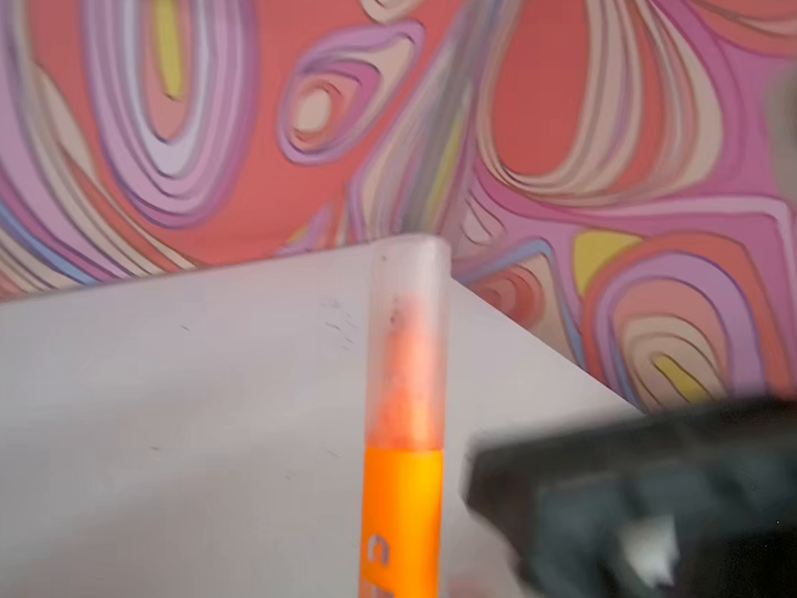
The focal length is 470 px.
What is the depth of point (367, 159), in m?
0.741
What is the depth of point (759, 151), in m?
0.548
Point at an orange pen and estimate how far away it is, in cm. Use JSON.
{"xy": [423, 251], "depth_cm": 7.7}
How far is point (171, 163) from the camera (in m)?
0.528
